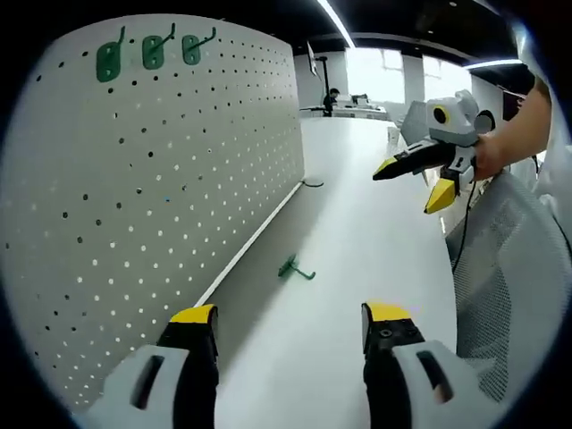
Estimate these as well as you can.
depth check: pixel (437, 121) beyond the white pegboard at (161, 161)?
yes
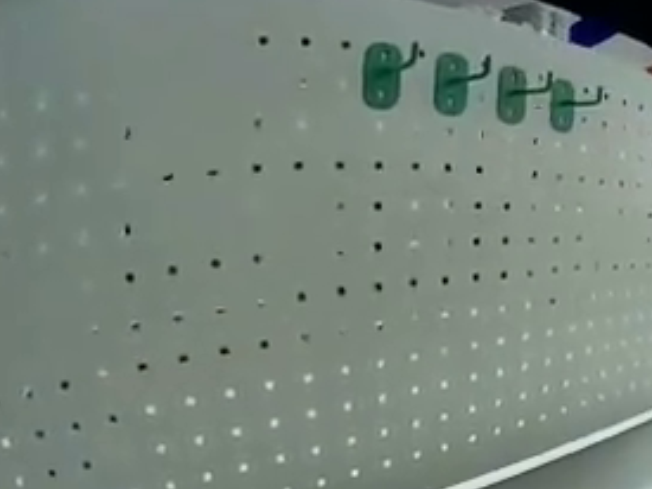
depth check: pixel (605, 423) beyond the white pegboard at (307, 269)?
yes
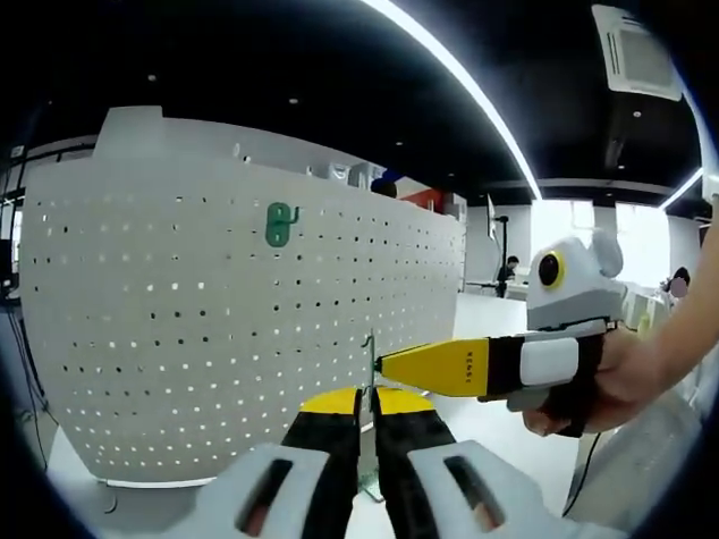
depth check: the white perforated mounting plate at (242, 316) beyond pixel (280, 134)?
no
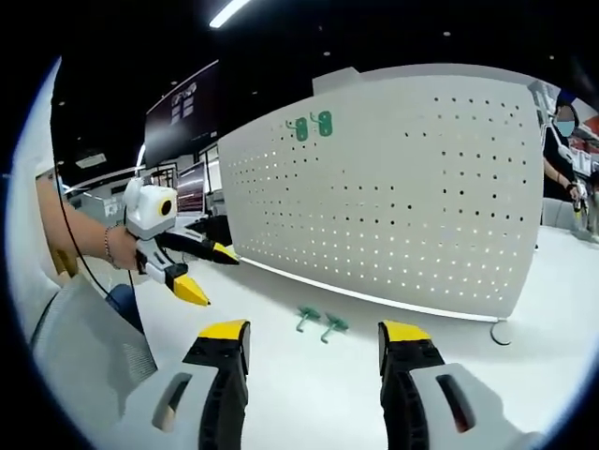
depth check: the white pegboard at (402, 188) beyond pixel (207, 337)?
yes
